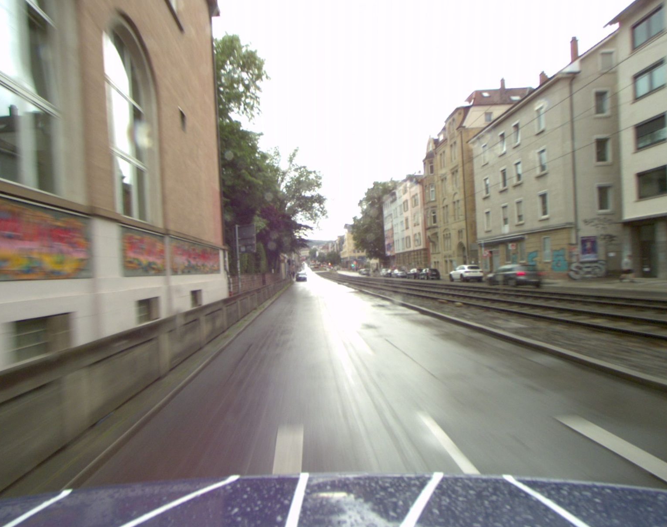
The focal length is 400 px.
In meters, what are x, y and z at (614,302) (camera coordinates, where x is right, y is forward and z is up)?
(8.61, 12.95, -1.23)

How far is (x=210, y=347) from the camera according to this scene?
321 inches

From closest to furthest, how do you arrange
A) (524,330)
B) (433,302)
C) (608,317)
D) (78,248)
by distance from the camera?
1. (78,248)
2. (524,330)
3. (608,317)
4. (433,302)

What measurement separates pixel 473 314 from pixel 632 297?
6.24m

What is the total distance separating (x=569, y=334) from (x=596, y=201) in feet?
85.6

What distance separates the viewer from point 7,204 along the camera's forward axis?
531 cm

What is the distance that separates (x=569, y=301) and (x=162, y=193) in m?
14.2

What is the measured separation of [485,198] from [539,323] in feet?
112

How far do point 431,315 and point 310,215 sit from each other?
40.6 metres

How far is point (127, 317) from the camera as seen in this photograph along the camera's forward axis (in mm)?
8705

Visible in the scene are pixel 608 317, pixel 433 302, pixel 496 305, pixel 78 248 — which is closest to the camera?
pixel 78 248

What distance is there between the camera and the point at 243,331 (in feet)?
34.5

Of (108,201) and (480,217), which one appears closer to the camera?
(108,201)

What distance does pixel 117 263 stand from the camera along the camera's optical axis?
835 centimetres

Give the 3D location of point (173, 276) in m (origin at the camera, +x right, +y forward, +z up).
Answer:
(-4.98, 11.82, -0.42)

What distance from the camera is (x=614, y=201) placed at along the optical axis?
2994cm

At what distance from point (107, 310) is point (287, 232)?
3808cm

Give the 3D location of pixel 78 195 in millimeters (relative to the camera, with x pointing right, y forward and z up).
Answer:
(-4940, 7312, 1306)

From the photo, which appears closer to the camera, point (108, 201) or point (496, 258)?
point (108, 201)

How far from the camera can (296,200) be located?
46.3 meters

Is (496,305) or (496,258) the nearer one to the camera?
(496,305)

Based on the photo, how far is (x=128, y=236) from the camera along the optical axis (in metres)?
9.19

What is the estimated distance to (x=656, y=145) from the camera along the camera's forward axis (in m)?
24.8
